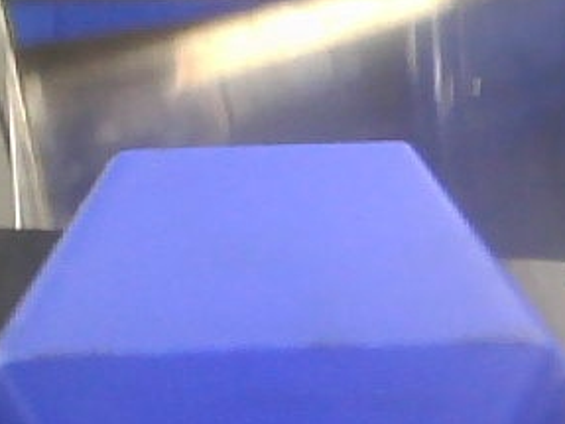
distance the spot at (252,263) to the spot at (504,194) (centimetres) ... 40.6
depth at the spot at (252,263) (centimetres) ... 8.7
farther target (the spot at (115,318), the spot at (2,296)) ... spot at (2,296)
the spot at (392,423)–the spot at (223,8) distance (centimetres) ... 54.2
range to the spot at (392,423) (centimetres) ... 6.8
